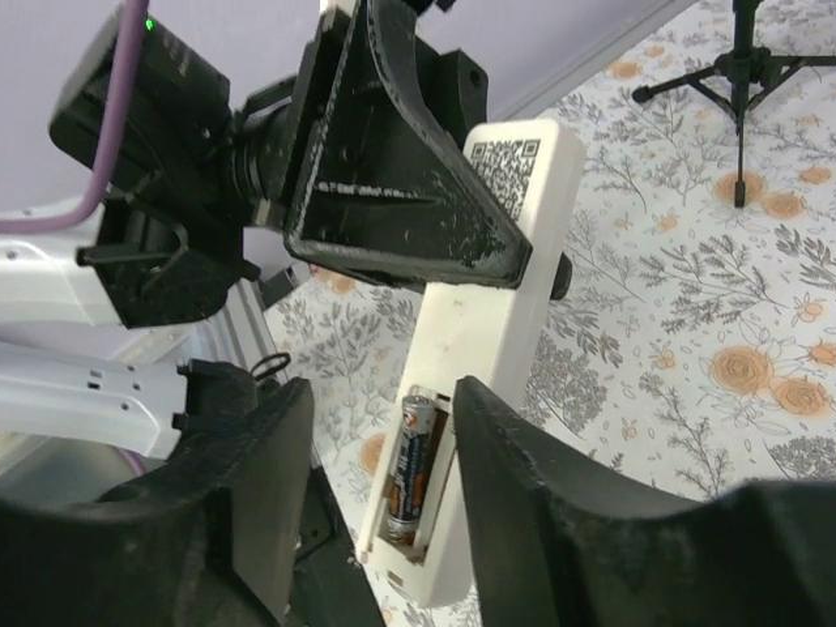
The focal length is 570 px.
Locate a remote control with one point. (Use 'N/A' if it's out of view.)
<480, 301>
